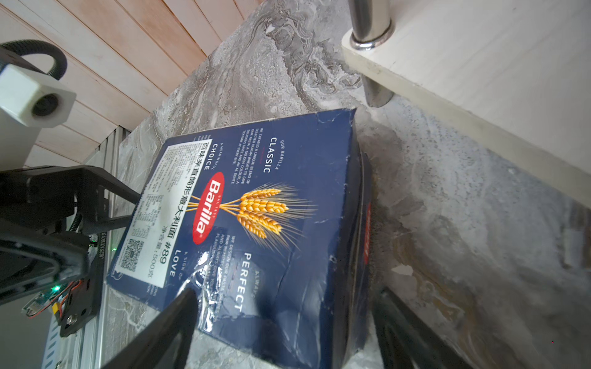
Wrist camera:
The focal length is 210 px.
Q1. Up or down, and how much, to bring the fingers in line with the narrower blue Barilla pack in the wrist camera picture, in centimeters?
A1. up by 0.7

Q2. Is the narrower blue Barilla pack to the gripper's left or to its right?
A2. left

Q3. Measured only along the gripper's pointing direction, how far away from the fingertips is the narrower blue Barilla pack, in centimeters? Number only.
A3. 4.0

